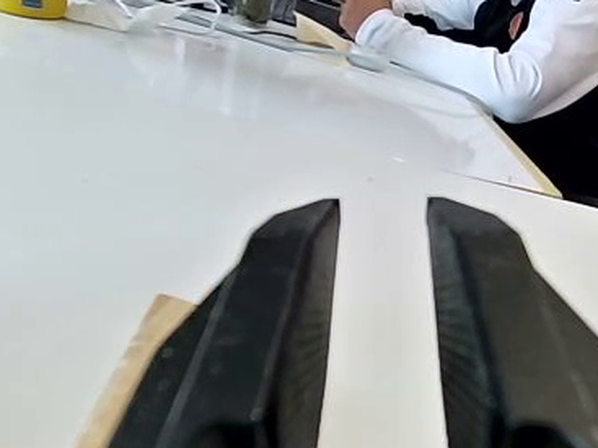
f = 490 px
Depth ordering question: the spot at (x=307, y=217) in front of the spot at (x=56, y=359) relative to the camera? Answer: Yes
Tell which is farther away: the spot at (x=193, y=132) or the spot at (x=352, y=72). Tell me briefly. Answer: The spot at (x=352, y=72), by depth.
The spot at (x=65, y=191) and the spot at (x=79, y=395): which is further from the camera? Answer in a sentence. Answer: It would be the spot at (x=65, y=191).
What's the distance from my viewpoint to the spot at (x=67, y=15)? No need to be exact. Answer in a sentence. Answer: It's 54 cm away.
